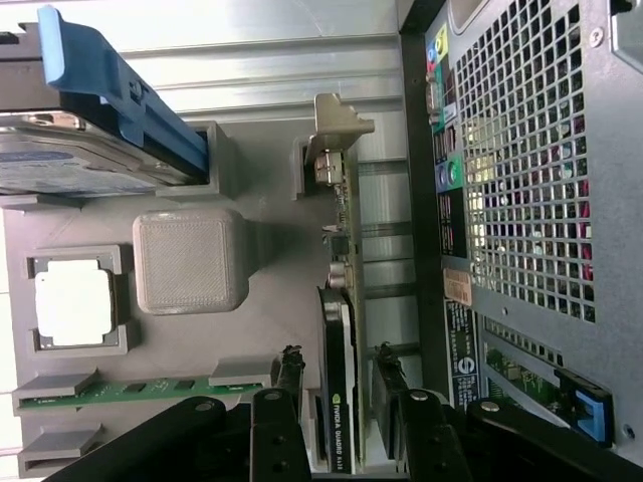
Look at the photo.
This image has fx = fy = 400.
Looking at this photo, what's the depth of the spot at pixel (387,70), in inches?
Around 9.9 inches
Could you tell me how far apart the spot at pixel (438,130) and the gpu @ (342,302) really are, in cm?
Around 11.8 centimetres
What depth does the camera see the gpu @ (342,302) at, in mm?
Around 177 millimetres
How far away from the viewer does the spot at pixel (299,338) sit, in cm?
Around 24.9 centimetres
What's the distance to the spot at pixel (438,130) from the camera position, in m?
Around 0.224 metres
